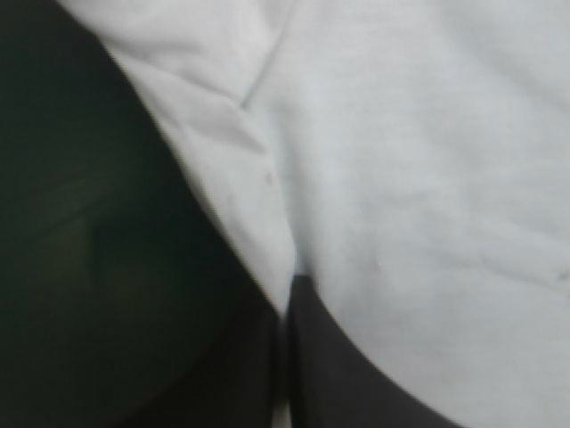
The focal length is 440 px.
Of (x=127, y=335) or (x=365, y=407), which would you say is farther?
(x=127, y=335)

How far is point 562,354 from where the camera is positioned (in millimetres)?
130

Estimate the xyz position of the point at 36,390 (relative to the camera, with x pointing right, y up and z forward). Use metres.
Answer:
(-0.069, -0.056, 0.126)

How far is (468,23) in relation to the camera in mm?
105

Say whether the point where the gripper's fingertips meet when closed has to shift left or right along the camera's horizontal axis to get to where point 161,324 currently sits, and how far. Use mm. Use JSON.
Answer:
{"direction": "left", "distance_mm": 34}

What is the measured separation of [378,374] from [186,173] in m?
0.063

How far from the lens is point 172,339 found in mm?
123

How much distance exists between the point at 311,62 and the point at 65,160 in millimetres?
64

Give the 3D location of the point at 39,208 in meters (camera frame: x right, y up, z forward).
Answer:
(-0.060, -0.004, 0.110)

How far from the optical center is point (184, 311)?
120 millimetres

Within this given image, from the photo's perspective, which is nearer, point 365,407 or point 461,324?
point 365,407

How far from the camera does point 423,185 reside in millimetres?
113

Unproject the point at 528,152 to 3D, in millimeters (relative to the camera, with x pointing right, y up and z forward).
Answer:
(63, 10, 113)

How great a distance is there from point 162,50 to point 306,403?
0.078 m

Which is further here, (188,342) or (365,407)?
(188,342)

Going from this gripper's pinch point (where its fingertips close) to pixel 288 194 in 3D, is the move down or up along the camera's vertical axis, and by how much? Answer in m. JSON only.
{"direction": "up", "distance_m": 0.031}

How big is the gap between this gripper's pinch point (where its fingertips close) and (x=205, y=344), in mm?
26

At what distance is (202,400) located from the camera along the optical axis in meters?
0.065

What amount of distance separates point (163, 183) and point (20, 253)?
0.136ft

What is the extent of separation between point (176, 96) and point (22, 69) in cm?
3.5

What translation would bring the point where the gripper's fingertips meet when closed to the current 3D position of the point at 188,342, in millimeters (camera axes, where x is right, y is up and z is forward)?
(-28, -10, 3)

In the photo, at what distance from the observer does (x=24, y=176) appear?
10.8cm

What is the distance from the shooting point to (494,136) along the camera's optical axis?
0.367 ft

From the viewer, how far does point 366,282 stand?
119mm

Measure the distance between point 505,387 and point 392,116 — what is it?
0.292 ft
